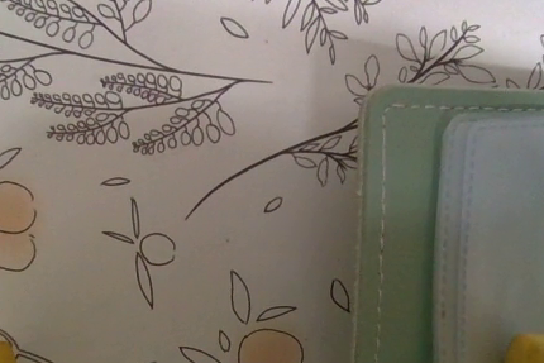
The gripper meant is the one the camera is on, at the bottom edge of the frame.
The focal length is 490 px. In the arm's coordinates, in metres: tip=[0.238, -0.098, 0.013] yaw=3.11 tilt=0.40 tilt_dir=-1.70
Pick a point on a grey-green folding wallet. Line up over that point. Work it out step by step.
Grey-green folding wallet: at (404, 122)
Going straight down, the gripper lands at: (260, 354)
Offset right in the image ≈ 0.025 m
Offset up in the image ≈ 0.044 m
Image right, in the arm's axes = (cos(yaw), sin(yaw)) = (cos(3.11), sin(3.11)) = (-1.000, 0.032)
Image up, in the arm's axes = (-sin(yaw), cos(yaw)) = (-0.032, -1.000)
Move = offset right * image right + offset up * image up = 0.025 * (-1.000, 0.032) + 0.044 * (-0.032, -1.000) = (-0.026, -0.043) m
Goal = tip + move = (0.238, -0.098) + (-0.026, -0.043) = (0.212, -0.141) m
Length of the move = sqrt((-0.026)^2 + (-0.043)^2) = 0.050 m
Already lined up (within 0.02 m)? 0.050 >= 0.02, so no
